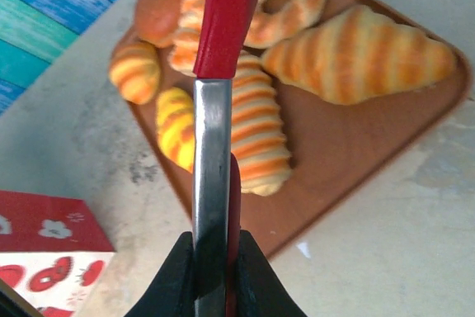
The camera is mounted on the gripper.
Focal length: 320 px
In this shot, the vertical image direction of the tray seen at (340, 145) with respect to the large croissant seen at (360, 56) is down.
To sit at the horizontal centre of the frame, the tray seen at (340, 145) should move left.
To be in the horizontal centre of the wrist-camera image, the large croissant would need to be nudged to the left.
